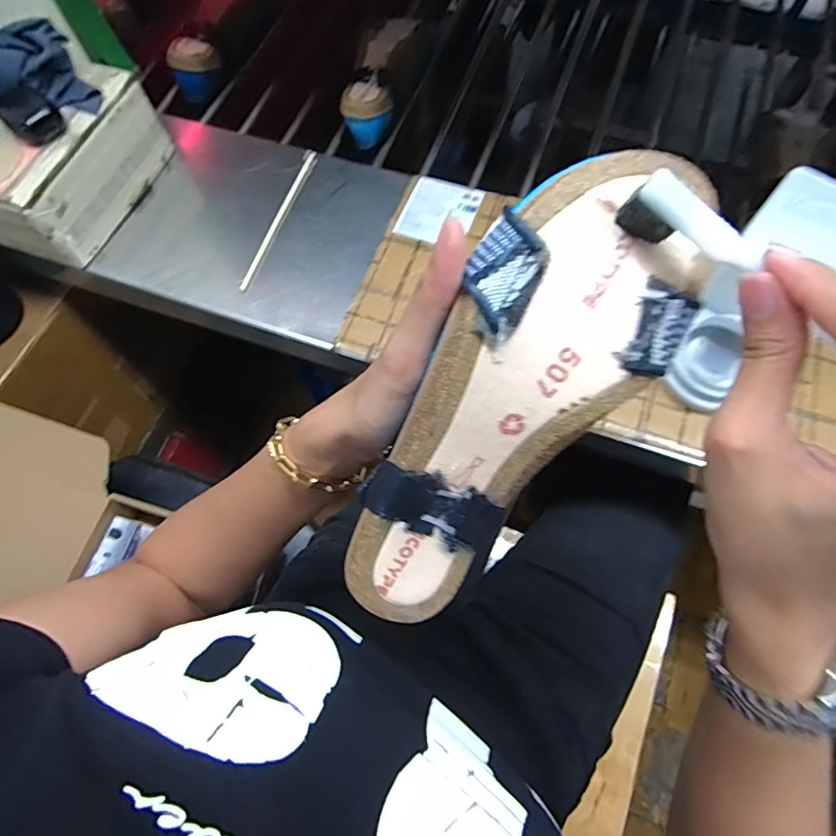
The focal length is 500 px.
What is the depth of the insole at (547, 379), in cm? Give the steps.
Endpoints: (650, 151), (413, 622)
Actual size ~ 22.1 cm
Apparent size = sqrt((650 - 413)**2 + (622 - 151)**2) = 527 px
Distance = focal length * actual size / apparent size = 500 * 22.1 / 527 = 21.0 cm
